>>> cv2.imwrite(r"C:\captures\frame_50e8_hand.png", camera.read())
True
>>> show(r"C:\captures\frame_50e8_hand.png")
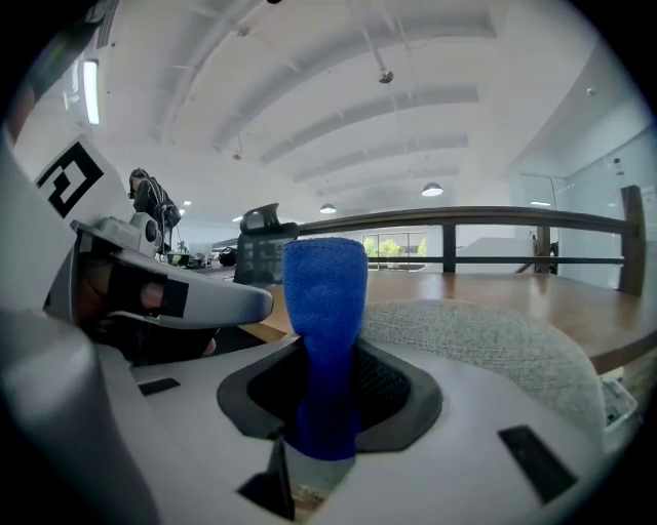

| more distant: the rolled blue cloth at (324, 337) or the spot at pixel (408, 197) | The spot at pixel (408, 197) |
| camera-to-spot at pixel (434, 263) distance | 0.6 metres |
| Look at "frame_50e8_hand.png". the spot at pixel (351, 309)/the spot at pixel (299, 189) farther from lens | The spot at pixel (299, 189) |
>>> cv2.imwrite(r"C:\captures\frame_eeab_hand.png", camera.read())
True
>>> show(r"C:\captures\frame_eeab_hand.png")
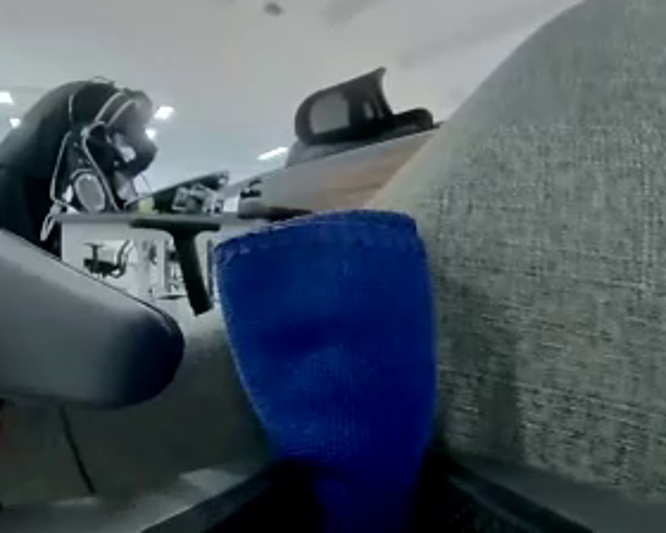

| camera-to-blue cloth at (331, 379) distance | 0.1 metres |
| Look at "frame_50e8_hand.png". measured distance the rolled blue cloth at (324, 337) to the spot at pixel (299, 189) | 5.8 metres |
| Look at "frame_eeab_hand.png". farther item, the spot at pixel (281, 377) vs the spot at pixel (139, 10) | The spot at pixel (139, 10) |
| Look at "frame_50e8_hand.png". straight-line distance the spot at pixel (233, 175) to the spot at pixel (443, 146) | 5.6 metres |
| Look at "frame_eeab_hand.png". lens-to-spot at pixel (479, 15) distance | 3.6 metres |
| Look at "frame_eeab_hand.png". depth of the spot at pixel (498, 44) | 3.9 metres |
